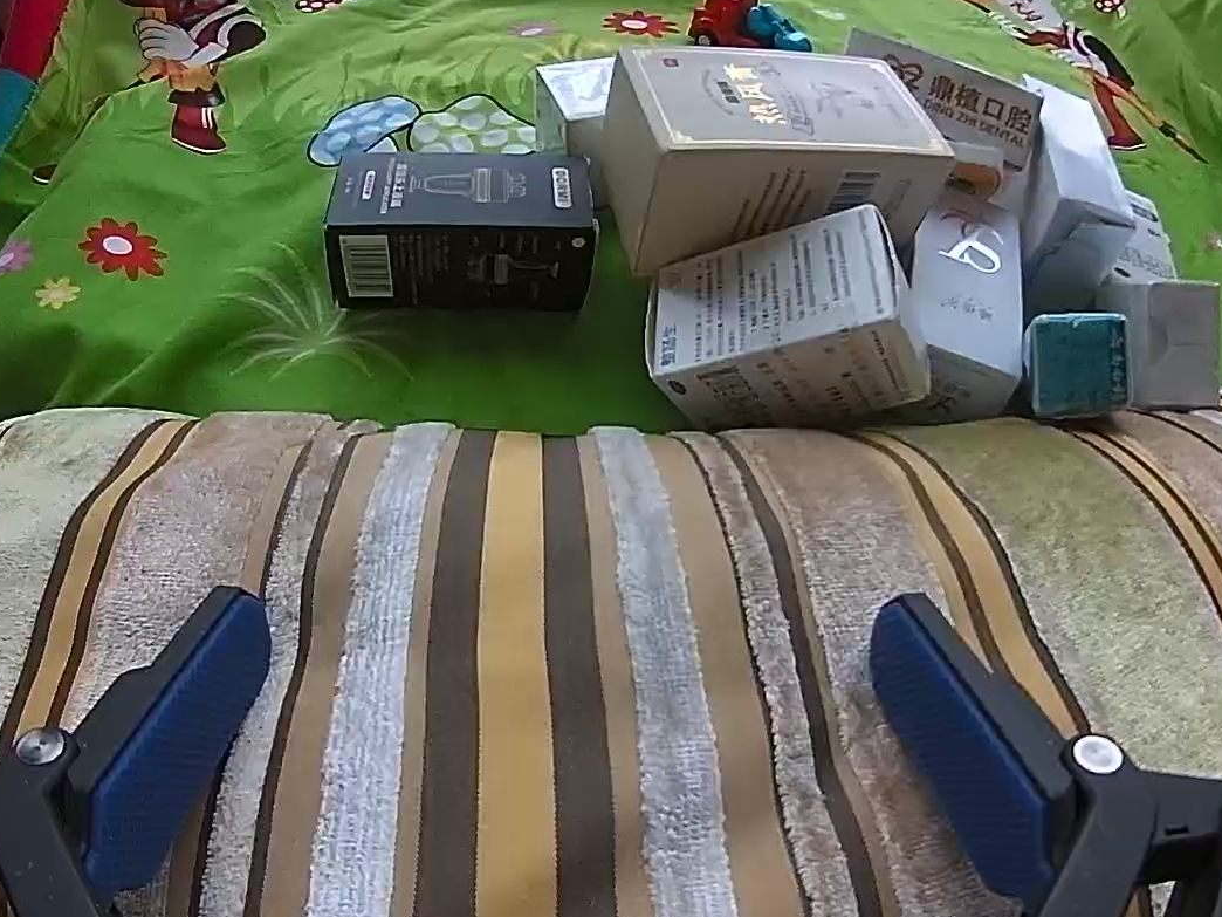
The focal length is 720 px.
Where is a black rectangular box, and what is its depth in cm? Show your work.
Location: (459, 233)
Edge pixels: (324, 229), (596, 234)
Size in pixels = √((596 - 324)² + (234 - 229)²) = 272 px
Actual size ≈ 8.2 cm
Depth = focal length × actual size / size in pixels = 720 × 8.2 / 272 = 21.7 cm
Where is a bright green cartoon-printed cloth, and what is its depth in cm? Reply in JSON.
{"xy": [135, 301], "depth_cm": 22.2}
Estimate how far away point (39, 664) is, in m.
0.10
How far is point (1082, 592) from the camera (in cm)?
10.9
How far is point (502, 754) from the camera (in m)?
0.09
